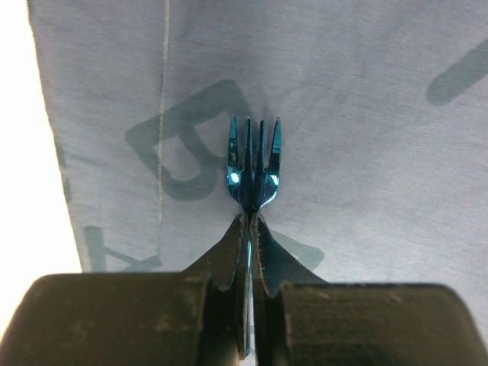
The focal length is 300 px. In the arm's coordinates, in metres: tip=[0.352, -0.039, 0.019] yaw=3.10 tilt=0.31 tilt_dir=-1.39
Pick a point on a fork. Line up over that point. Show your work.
Fork: at (253, 182)
Spot straight below the gripper: (250, 219)
Offset right in the image ≈ 0.003 m
Offset up in the image ≈ 0.027 m
Image right, in the arm's axes = (cos(yaw), sin(yaw)) = (cos(3.10), sin(3.10)) = (-0.999, 0.042)
Image up, in the arm's axes = (-sin(yaw), cos(yaw)) = (-0.042, -0.999)
Move = offset right · image right + offset up · image up = 0.003 · (-0.999, 0.042) + 0.027 · (-0.042, -0.999) = (-0.004, -0.027) m
New position = tip + move = (0.352, -0.039) + (-0.004, -0.027) = (0.348, -0.066) m
Length of the move = √((-0.004)² + (-0.027)²) = 0.027 m
Already lined up (within 0.02 m)? 0.027 ≥ 0.02, so no
